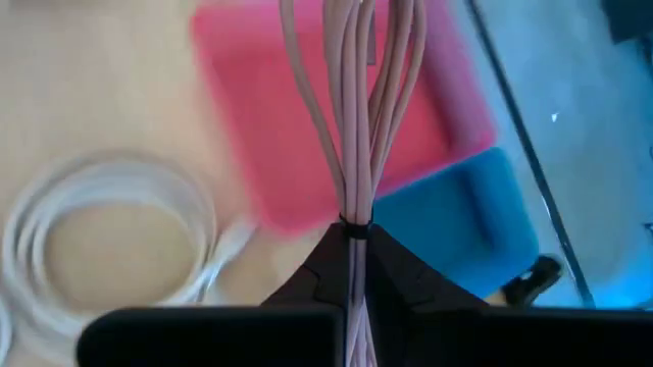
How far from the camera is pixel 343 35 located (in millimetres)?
91

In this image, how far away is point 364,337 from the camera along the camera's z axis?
4.17 inches

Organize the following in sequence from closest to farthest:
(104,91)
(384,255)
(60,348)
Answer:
1. (384,255)
2. (60,348)
3. (104,91)

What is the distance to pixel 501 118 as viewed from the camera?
1653mm

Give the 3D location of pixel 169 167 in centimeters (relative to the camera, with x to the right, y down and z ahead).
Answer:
(-13.2, -1.2, 28.1)

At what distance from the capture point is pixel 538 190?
1.70m

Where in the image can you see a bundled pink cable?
[351,121]

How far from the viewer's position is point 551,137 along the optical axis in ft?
5.82

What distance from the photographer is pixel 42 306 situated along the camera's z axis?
0.748ft

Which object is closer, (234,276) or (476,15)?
(234,276)

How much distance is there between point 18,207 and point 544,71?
7.282 ft

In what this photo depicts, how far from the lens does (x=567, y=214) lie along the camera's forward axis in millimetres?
1756

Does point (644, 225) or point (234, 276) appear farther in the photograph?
point (644, 225)

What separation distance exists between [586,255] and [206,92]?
2183 millimetres

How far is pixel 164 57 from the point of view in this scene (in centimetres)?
29.3

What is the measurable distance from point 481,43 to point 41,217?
6.155 feet

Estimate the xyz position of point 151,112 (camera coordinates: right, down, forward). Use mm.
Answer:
(-150, -59, 283)

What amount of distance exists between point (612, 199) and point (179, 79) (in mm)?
2437
